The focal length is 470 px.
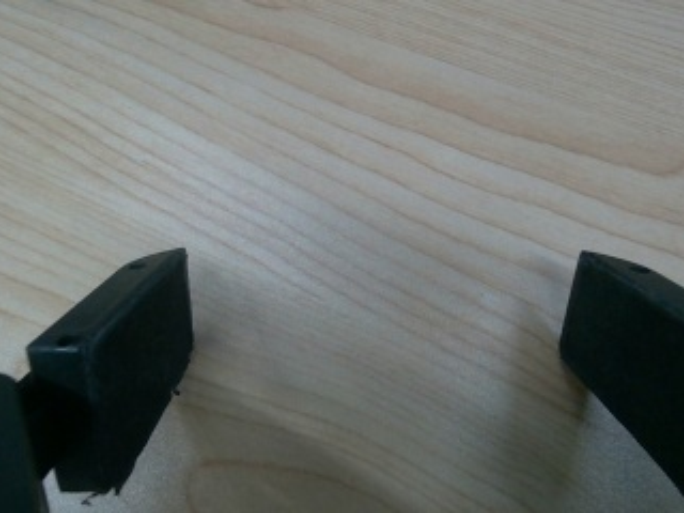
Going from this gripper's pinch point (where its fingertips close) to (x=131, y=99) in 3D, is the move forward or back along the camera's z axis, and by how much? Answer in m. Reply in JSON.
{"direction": "forward", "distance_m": 0.023}

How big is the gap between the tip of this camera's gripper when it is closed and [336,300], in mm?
9

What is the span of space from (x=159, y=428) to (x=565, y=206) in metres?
0.110

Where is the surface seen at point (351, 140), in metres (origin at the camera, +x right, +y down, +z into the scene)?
(0.003, -0.032, 0.129)

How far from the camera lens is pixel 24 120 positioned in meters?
0.132

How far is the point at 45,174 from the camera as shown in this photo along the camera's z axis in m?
0.123

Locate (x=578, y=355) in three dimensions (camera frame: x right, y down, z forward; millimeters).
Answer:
(46, 19, 91)

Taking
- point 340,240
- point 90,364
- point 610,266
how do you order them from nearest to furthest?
point 90,364 → point 610,266 → point 340,240

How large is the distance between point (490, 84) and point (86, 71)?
0.124 metres

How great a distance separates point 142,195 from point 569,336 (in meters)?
0.108

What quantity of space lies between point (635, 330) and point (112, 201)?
4.66 inches

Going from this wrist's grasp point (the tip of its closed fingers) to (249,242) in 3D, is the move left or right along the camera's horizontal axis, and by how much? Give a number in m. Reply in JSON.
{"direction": "left", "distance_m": 0.029}

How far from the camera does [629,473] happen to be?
0.092 m

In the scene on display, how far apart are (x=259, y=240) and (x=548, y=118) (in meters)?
0.089

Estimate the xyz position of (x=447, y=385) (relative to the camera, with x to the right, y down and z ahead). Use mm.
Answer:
(22, 28, 99)

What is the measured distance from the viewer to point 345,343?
10.3 cm

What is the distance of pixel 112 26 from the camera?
0.495 feet

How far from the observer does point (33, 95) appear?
0.136m

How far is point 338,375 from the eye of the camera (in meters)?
0.100

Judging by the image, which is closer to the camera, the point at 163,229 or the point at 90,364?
the point at 90,364

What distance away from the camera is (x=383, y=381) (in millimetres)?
99

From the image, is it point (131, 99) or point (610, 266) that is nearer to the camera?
point (610, 266)

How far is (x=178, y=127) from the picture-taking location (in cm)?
13.1

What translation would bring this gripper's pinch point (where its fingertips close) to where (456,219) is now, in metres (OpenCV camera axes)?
(0.023, -0.016, 0.005)

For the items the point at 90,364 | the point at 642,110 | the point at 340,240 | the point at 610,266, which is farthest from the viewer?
the point at 642,110

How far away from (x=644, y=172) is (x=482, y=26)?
2.68 inches
